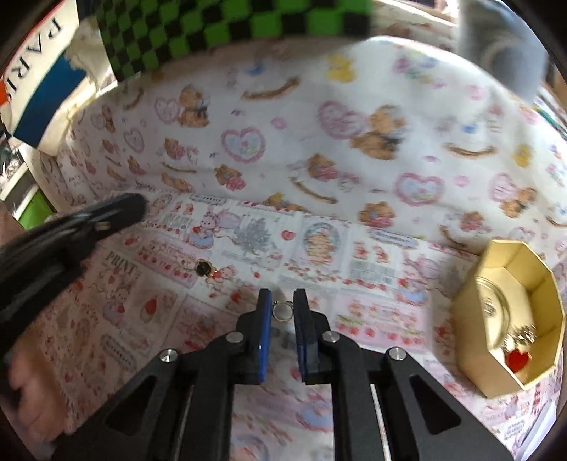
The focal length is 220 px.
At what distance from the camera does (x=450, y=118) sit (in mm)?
80

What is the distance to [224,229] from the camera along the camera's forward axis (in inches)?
7.10

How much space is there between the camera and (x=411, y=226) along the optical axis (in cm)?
15.5

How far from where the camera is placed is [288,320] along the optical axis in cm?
12.9

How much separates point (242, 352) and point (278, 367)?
2.18 inches

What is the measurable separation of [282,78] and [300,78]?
0.011 metres

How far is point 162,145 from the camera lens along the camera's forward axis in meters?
0.168

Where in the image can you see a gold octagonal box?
(510, 323)

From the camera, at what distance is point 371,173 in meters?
0.134

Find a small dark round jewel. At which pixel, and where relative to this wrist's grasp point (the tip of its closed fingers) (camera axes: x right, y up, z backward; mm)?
(202, 268), offset (-62, 14, -28)

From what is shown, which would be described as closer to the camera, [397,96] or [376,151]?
[397,96]

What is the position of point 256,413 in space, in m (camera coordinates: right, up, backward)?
(-0.015, -0.103, -0.097)

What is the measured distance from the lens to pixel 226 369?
6.1cm

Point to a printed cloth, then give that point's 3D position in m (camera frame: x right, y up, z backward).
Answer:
(247, 248), at (-0.027, -0.007, -0.169)

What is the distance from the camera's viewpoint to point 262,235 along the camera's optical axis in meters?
0.174

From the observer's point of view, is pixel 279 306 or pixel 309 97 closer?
pixel 309 97

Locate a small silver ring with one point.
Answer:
[282,312]

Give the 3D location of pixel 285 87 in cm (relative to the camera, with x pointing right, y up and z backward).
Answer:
(0.2, 8.8, -10.4)

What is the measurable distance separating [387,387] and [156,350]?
14.3cm

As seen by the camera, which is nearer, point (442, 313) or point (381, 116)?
point (381, 116)

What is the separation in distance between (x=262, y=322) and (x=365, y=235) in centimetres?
11.3
